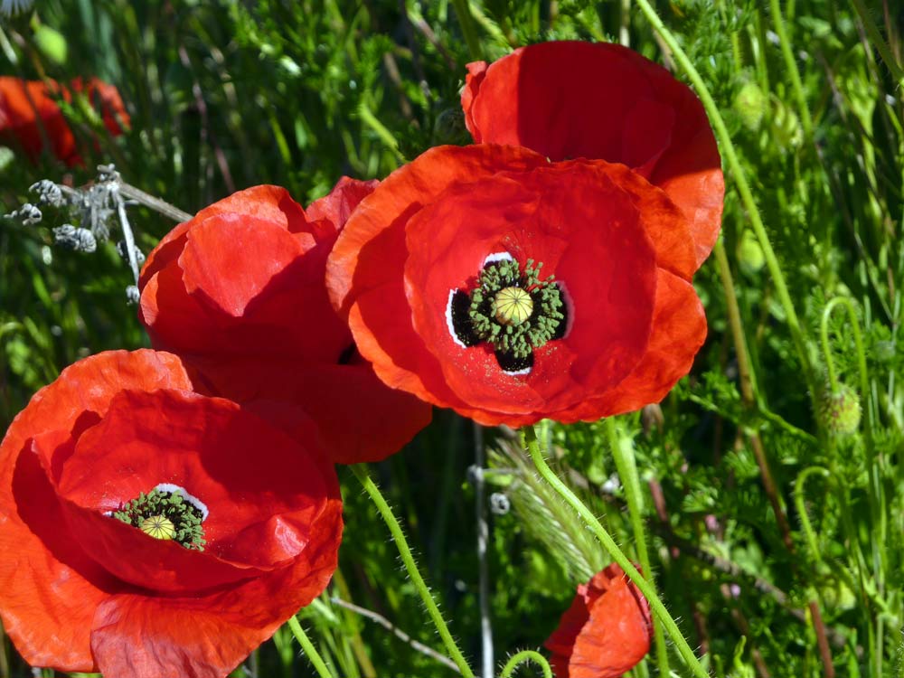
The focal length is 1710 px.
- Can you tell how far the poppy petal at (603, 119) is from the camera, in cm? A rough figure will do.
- about 36 cm
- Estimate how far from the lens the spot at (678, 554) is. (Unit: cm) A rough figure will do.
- about 49 cm
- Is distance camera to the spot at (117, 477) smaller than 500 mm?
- yes
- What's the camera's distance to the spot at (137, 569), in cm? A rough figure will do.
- about 32 cm
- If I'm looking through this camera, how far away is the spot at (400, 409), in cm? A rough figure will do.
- about 34 cm
